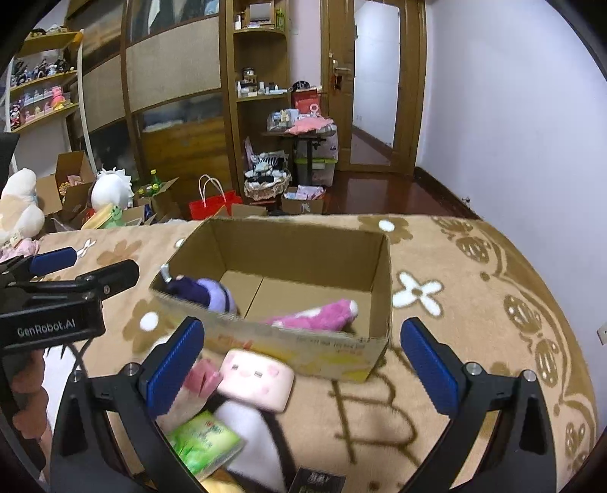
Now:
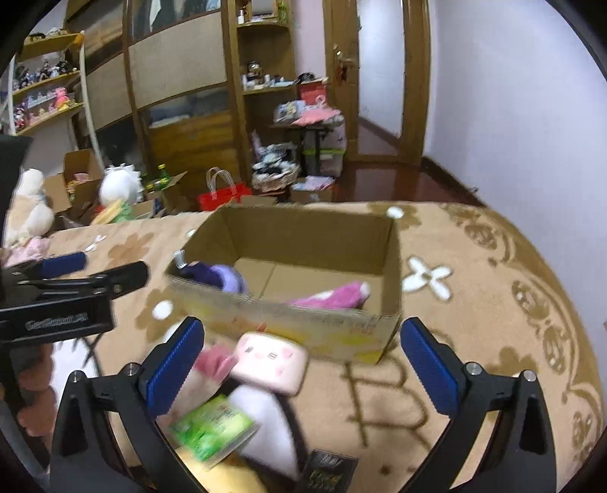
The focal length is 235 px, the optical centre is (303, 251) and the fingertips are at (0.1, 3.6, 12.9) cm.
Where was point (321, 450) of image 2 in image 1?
[309, 468]
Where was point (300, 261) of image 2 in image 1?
[288, 277]
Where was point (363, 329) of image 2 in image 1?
[351, 350]
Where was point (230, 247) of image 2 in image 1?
[218, 259]
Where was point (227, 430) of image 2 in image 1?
[215, 446]
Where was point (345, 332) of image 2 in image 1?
[333, 352]
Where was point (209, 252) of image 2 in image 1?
[196, 265]
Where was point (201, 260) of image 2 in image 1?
[187, 275]
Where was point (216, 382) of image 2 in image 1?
[202, 398]
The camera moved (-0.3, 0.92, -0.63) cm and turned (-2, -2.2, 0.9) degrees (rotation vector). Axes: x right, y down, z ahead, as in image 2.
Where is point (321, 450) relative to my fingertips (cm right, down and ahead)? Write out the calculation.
In image 1: (309, 468)
Lens distortion: too large to triangulate
Depth by eye ~ 16.3 cm
Right of the camera ~ 1.8 cm
Down from the camera ~ 19.0 cm
From the fingertips = (right, down, depth) - fingertips = (1.8, 19.0, 16.3) - (0.1, 3.6, 12.9) = (1.7, 15.4, 3.4) cm
Between the fingers? no
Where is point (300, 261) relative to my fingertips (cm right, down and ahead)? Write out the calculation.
In image 1: (288, 277)
Lens distortion: small
With the camera's turn undone = (288, 277) rotated by (2, 2.2, -0.9) degrees = (297, 269)
Parallax in y = 269 - 261 = 8 px, too small to triangulate
Depth by eye ~ 35.8 cm
Right of the camera = (x - centre x) * depth / focal length = (300 - 303) * 35.8 / 235 = -0.5 cm
Down from the camera = (y - centre y) * depth / focal length = (261 - 251) * 35.8 / 235 = 1.5 cm
From the fingertips = (right, down, depth) - fingertips = (-0.5, 1.5, 35.8) - (0.1, 3.6, 12.9) = (-0.6, -2.1, 22.9) cm
Between the fingers? no
